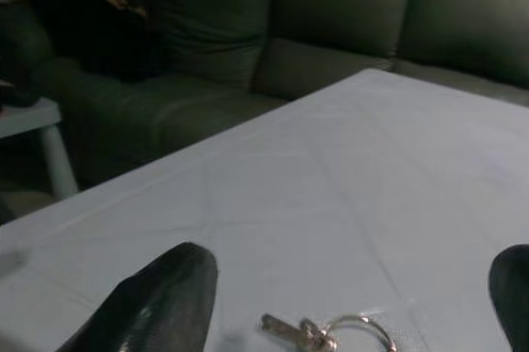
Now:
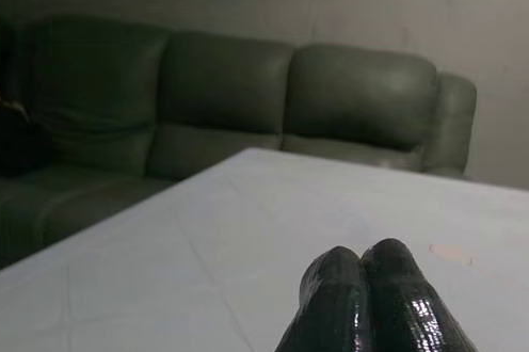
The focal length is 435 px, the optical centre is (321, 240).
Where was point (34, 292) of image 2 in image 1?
[175, 191]
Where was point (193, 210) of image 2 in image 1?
[317, 128]
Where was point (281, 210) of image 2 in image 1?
[405, 138]
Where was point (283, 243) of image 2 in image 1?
[411, 174]
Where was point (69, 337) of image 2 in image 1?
[210, 240]
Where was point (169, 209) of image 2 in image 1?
[292, 124]
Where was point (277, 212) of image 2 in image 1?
[402, 140]
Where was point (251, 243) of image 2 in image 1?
[378, 170]
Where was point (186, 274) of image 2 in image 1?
[315, 193]
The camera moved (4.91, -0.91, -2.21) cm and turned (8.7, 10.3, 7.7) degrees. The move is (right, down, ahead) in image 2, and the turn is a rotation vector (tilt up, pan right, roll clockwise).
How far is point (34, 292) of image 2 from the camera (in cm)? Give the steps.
Same point in image 1: (175, 191)
Lens distortion: small
Corrected for the turn = (175, 191) rotated by (-8.7, -10.3, -7.7) degrees = (81, 283)
Shift in x = 81 - 34 = 47 px
Pixels from centre = 81 - 321 = -240 px
Depth = (focal length * move right - pixels from centre * move ahead) / shift = (435 * 4.91 - (-240) * (-2.21)) / 47 = (2135.85 - 530.4) / 47 = 1605.45 / 47 = 34.2 cm
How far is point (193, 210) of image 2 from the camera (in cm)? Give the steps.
Same point in image 1: (317, 128)
Lens distortion: small
Corrected for the turn = (317, 128) rotated by (-8.7, -10.3, -7.7) degrees = (228, 201)
Shift in x = 228 - 193 = 35 px
Pixels from centre = 228 - 321 = -93 px
Depth = (focal length * move right - pixels from centre * move ahead) / shift = (435 * 4.91 - (-93) * (-2.21)) / 35 = (2135.85 - 205.53) / 35 = 1930.32 / 35 = 55.2 cm
